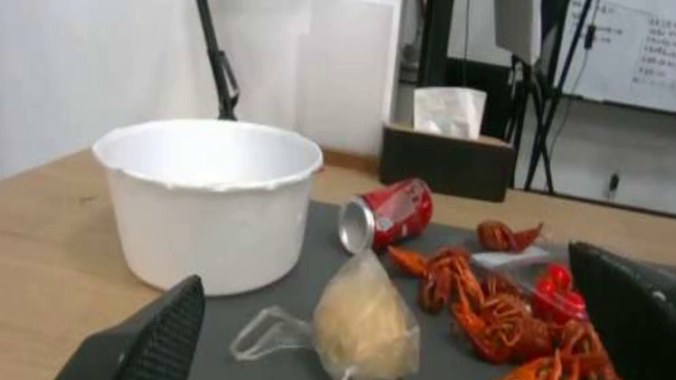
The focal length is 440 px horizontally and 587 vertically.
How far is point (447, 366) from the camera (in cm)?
37.8
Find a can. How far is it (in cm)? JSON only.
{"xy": [388, 214], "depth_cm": 54.1}
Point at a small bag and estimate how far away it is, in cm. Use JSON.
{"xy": [366, 326], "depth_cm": 32.5}
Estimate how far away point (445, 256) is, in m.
0.51
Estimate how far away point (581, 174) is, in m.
2.83
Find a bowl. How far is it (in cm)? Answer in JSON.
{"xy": [208, 200], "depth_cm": 37.7}
